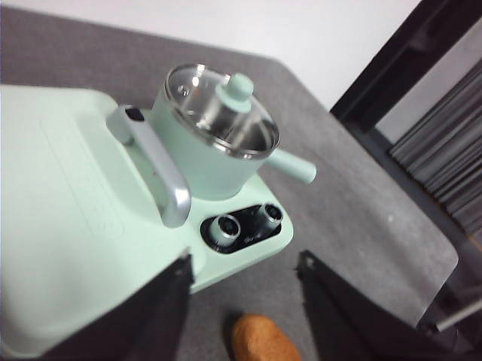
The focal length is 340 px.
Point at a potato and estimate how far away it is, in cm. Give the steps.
Location: (263, 339)
Edges: (231, 337), (287, 337)
Size in the image = 287 - 231 = 56 px
Real size ≈ 6.1 cm
Depth = focal length · real size / size in the image = 340 · 6.1 / 56 = 37.0 cm
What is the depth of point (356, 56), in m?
1.42
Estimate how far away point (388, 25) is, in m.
1.37
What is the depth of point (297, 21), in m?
1.03
